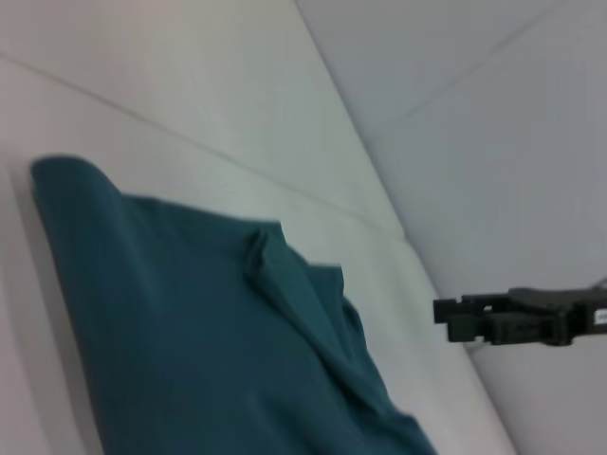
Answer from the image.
**The spot at <201, 212>: less than 20 cm from camera? True or false?**
false

**The spot at <579, 361>: less than 40 cm from camera? True or false?**
false

**The spot at <50, 174>: less than 10 cm from camera? True or false?**
false

**The spot at <326, 179>: less than 110 cm from camera? True or false?**
true

**The spot at <401, 279>: less than 30 cm from camera? True or false?**
false

**The spot at <390, 129>: less than 50 cm from camera? True or false?**
false

